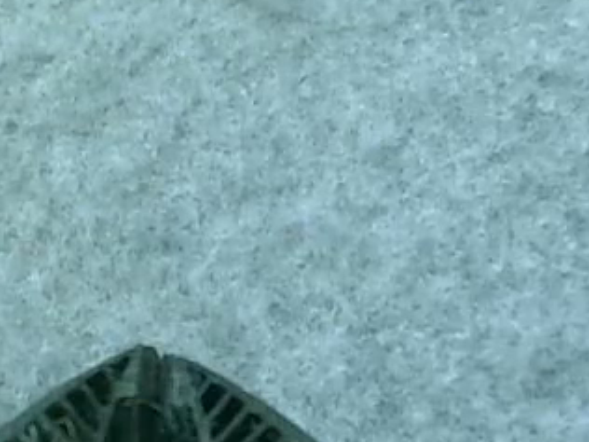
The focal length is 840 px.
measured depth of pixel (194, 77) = 19 centimeters
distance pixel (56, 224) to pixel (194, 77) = 5 centimeters
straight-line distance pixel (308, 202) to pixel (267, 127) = 2 centimeters
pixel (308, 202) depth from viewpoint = 18 centimeters
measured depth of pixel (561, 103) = 17 centimeters
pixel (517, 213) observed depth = 17 centimeters
